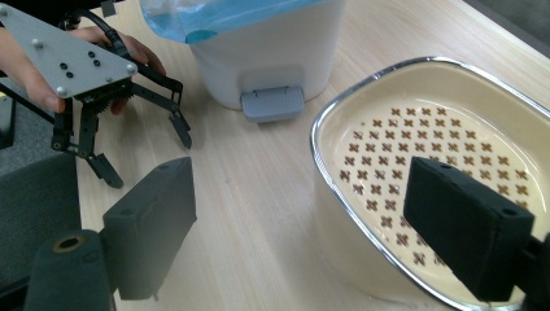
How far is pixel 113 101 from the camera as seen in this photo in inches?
11.95

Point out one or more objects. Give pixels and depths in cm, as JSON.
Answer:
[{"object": "perforated insert", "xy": [422, 149], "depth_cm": 19.2}]

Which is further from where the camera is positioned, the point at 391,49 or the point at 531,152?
the point at 391,49

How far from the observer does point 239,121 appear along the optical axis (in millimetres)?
342

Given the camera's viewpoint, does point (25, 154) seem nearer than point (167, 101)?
No

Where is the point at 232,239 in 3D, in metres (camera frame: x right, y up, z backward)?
(-0.040, -0.080, -0.269)

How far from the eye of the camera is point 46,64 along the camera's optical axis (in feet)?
0.689

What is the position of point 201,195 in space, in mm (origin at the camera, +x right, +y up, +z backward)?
(-76, -42, -294)

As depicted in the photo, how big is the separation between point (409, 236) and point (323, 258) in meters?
0.111

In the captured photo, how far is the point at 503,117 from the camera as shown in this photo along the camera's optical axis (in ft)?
0.619

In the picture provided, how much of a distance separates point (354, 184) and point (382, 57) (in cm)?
27.8

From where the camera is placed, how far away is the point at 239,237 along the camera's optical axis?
10.62 inches

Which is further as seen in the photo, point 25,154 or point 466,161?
point 25,154

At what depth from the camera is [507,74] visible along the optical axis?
364 millimetres

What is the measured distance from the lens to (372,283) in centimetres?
20.2

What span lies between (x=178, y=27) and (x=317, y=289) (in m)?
0.238

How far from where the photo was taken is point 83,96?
258mm

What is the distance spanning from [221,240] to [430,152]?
194 millimetres
